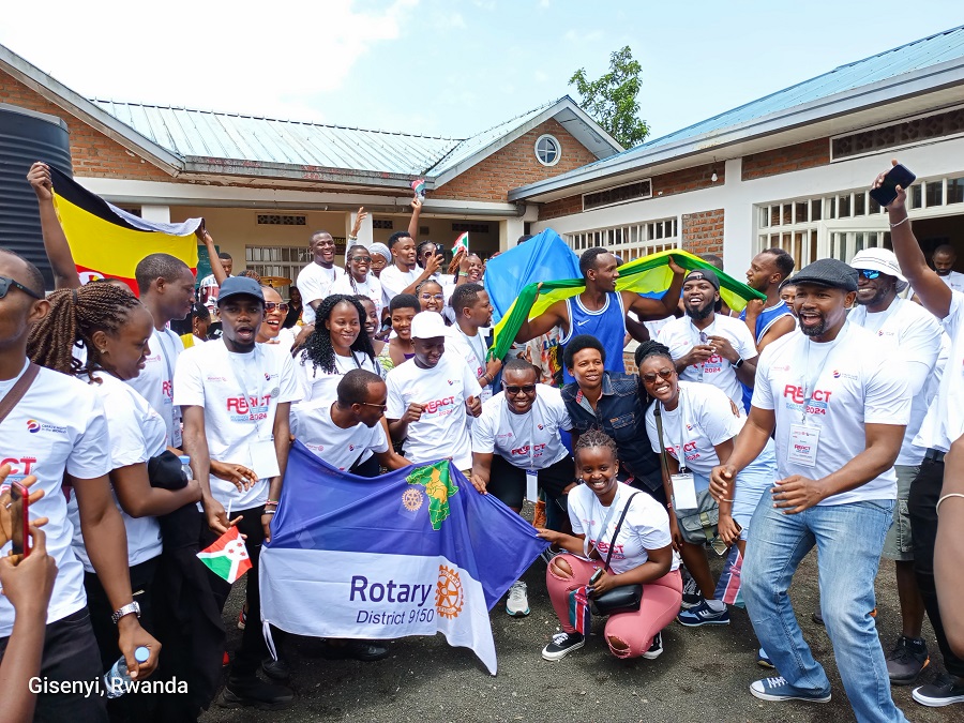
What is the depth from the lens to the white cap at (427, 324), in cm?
362.0
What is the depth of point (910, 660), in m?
2.894
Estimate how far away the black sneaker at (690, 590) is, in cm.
355.0
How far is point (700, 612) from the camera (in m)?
3.284
